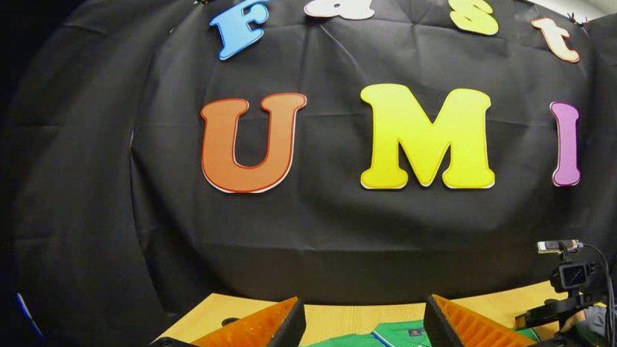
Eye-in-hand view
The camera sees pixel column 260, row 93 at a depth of 0.640m.
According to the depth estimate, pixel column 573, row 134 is 0.390m from the camera.
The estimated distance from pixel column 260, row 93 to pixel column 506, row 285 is 0.911m.
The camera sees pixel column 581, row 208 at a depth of 0.394m.
